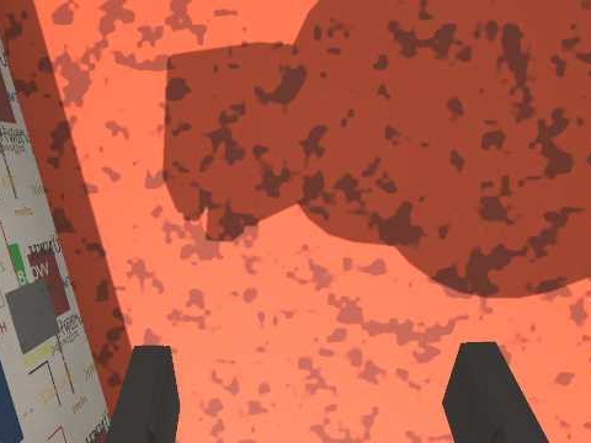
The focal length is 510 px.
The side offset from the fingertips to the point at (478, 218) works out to 50 millimeters right.
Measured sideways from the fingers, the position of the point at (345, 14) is 13 millimeters right.
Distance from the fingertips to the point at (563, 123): 97 millimeters.
